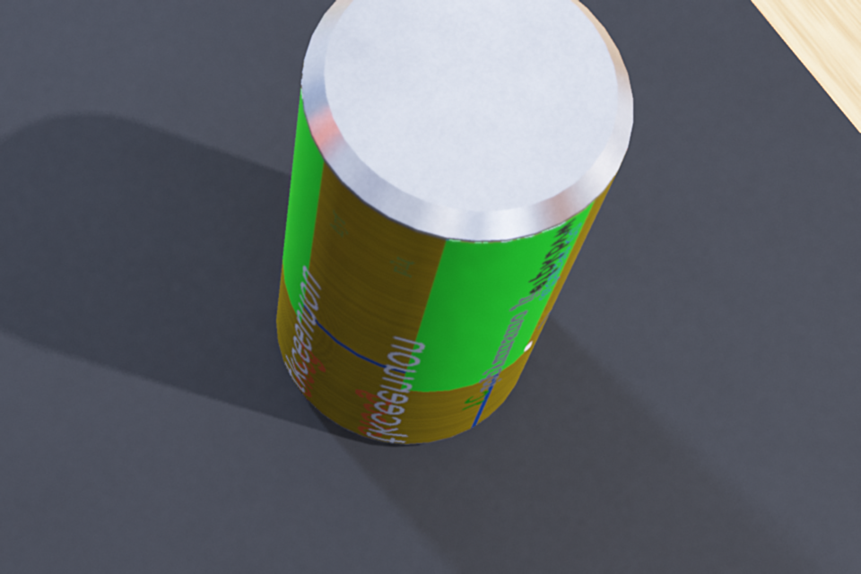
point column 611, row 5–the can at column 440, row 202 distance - 196 millimetres
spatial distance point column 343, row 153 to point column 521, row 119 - 36 millimetres
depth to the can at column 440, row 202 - 299 millimetres
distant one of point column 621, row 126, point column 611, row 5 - point column 611, row 5
